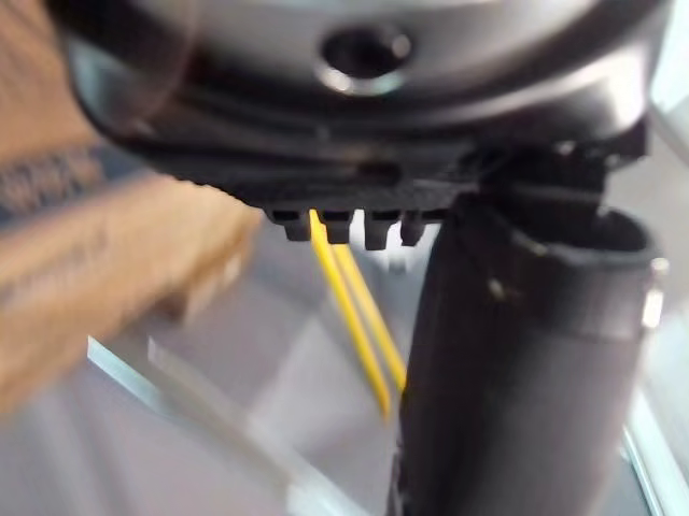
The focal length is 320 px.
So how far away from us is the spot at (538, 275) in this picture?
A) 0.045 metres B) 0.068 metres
A
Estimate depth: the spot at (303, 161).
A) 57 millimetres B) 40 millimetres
A
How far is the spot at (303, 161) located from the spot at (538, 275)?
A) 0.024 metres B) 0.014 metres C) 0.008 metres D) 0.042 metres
D
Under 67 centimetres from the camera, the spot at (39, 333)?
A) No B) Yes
B
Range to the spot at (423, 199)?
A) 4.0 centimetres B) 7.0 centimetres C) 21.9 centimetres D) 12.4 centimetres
B
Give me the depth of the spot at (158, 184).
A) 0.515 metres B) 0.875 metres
A
